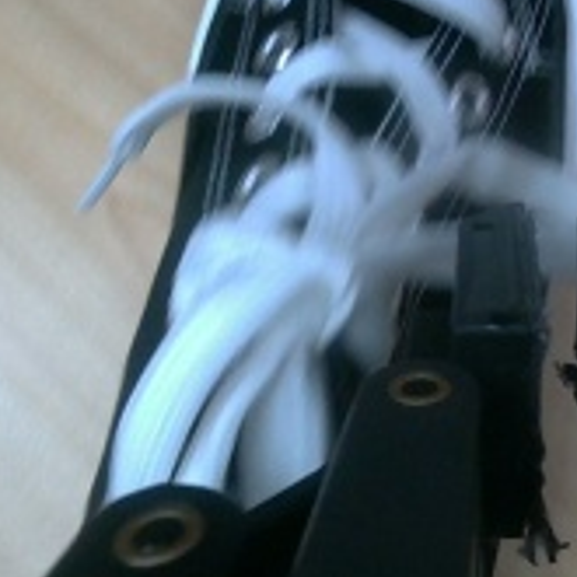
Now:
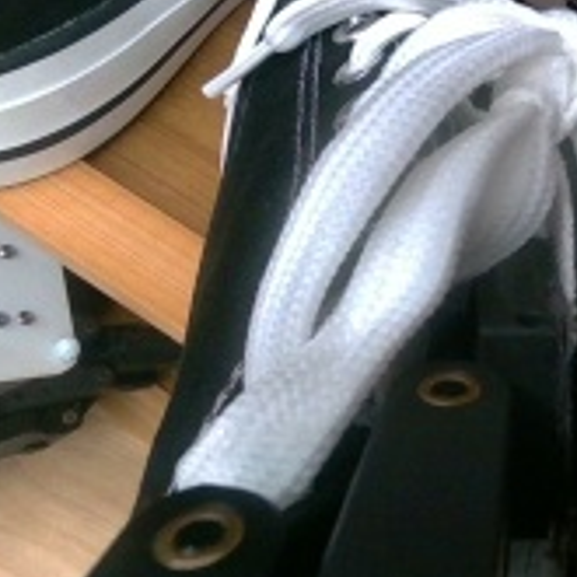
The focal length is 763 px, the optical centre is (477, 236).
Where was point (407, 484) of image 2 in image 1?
on the gripper
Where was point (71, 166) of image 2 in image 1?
out of view
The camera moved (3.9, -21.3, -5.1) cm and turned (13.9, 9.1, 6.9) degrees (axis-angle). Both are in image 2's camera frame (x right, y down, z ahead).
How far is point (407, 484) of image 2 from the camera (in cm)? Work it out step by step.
In image 1: it moves with the camera, so can't triangulate
Estimated depth ≈ 6.0 cm
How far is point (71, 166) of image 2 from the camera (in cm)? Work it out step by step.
In image 1: out of view, so can't triangulate
Estimated depth ≈ 17.0 cm
